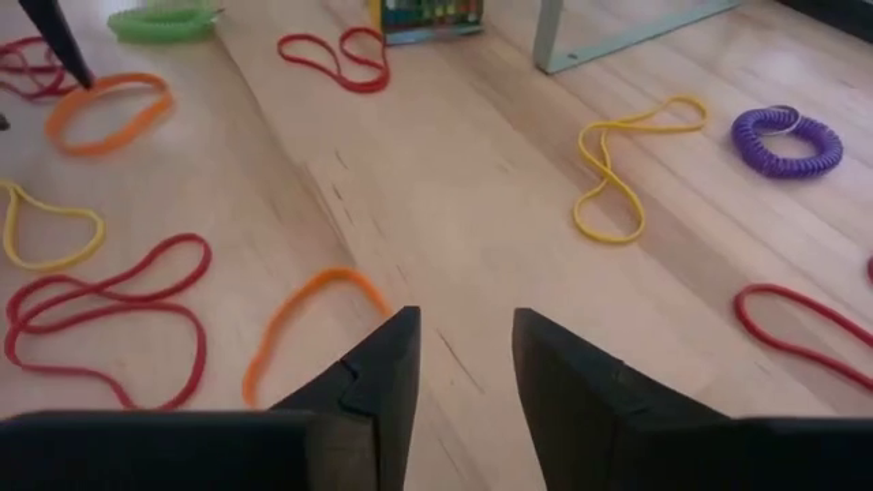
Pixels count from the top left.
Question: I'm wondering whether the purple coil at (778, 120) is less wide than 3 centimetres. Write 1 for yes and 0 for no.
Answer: 0

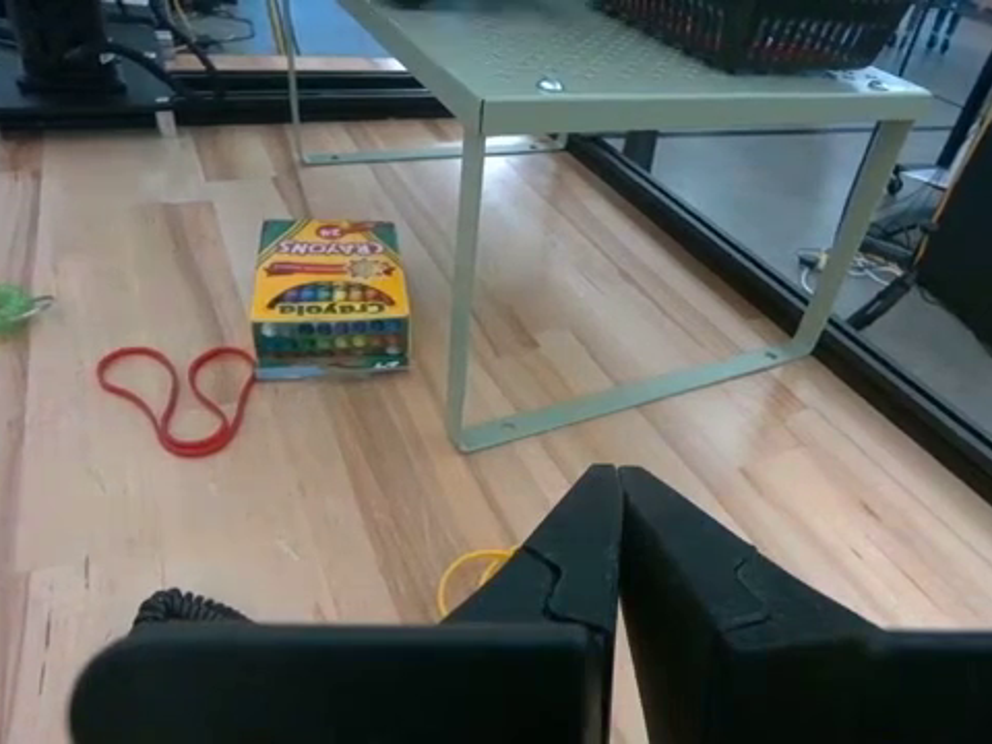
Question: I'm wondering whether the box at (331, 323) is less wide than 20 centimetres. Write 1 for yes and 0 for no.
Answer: 1

